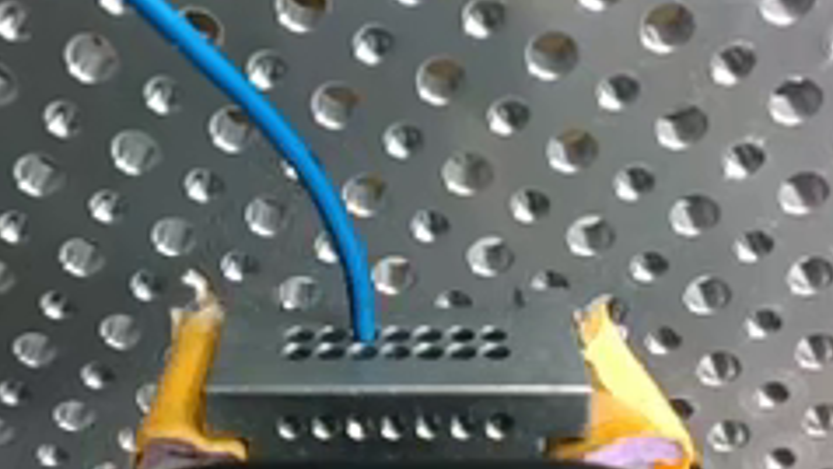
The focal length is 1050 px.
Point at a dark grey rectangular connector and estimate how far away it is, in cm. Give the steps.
Location: (463, 390)
Endpoints: (207, 388), (585, 380)
Apparent size = √((585 − 207)² + (388 − 380)²) = 378 px
Physical size ≈ 4.4 cm
Distance from the camera = focal length × physical size ÷ apparent size = 1050 × 4.4 ÷ 378 = 12.2 cm
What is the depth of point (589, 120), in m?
0.195
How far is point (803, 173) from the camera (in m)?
0.201
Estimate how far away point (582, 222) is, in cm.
21.0
